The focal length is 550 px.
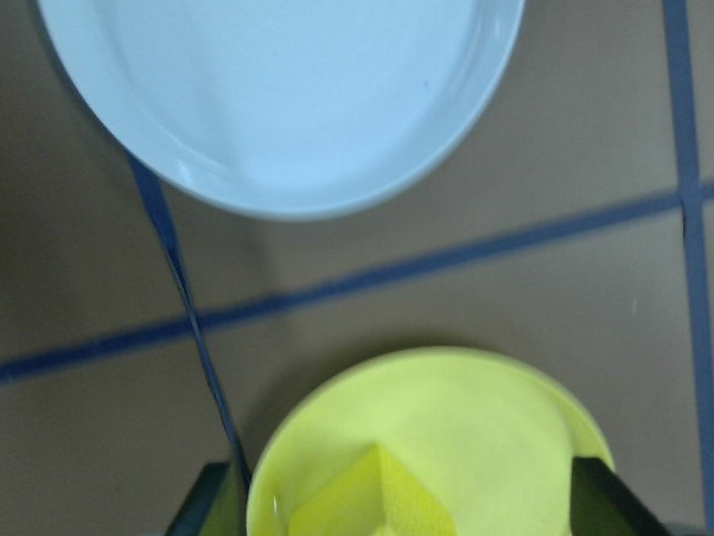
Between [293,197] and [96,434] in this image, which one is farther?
[96,434]

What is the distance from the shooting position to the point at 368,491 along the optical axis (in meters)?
0.263

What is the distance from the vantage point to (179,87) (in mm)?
234

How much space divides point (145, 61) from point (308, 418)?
0.578 feet

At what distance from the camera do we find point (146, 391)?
272mm

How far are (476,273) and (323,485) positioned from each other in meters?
0.134

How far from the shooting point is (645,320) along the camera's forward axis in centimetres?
26.7

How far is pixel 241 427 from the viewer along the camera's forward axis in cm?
27.8

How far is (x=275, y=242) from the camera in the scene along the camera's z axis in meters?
0.254

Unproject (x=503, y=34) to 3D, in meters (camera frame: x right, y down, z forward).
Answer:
(0.060, -0.095, 0.223)

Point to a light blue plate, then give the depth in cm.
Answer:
[286, 83], 23.6 cm

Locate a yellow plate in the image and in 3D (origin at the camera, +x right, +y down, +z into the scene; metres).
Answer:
(451,391), at (0.047, 0.062, 0.272)

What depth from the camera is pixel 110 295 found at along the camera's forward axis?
0.849ft

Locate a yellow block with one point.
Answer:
(380,509)

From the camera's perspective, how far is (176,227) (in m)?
0.251

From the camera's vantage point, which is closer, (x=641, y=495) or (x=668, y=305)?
(x=668, y=305)

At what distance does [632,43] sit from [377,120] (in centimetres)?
11.4

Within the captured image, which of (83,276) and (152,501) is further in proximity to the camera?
(152,501)

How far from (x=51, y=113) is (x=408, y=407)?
8.33 inches

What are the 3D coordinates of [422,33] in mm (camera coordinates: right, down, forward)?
(28, -99, 232)
